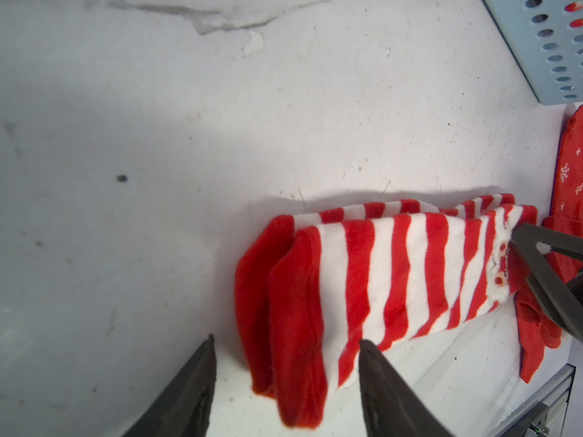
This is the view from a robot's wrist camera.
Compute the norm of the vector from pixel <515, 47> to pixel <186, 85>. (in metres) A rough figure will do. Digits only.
0.25
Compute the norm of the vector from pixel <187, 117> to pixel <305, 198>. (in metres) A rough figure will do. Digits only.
0.06
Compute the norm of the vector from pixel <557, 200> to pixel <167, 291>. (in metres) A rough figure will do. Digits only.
0.43
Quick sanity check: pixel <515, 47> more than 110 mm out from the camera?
Yes
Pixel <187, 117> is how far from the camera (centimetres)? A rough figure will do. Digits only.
8
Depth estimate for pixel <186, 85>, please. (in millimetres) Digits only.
81
